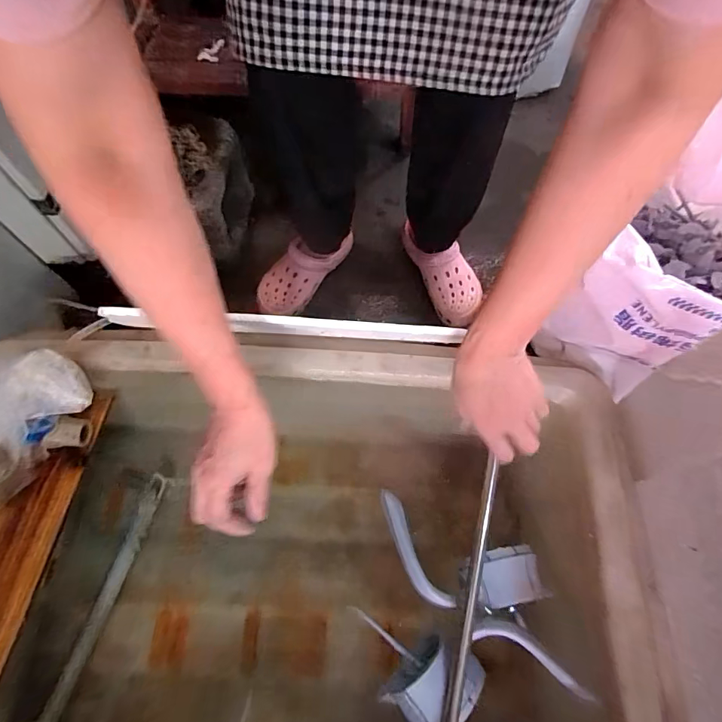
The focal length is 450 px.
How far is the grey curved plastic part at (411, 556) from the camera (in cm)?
50.3
